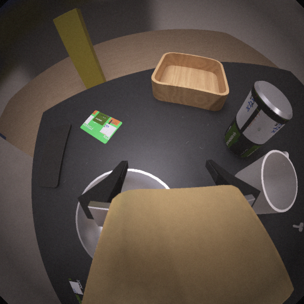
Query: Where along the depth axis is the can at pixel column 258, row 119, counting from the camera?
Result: Close to 11.8 centimeters.
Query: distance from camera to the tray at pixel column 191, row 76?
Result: It's roughly 29.1 centimeters from the lens.
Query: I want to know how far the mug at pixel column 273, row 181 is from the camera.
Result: 14.1 centimeters from the camera.
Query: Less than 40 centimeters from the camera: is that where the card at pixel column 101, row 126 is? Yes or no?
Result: yes
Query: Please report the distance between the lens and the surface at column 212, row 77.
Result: Somewhere near 28.8 centimeters.
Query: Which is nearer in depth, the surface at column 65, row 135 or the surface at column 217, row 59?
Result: Closer: the surface at column 65, row 135
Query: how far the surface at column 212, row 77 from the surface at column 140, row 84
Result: Around 19.5 centimeters, point to point.
